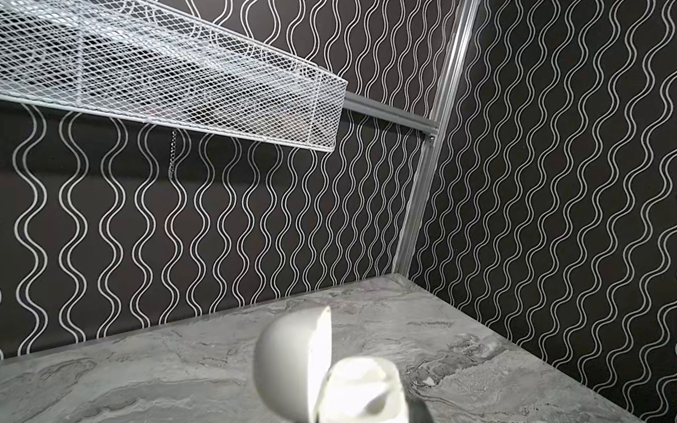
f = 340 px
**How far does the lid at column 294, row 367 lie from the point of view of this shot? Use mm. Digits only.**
75

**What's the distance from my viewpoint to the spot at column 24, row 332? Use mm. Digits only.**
484

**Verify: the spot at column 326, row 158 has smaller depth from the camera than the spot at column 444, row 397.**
no

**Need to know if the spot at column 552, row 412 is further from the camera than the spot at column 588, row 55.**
no

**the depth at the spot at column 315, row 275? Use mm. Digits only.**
806

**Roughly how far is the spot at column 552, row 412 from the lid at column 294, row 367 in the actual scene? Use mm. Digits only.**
653

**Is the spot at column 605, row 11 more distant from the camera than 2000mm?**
no

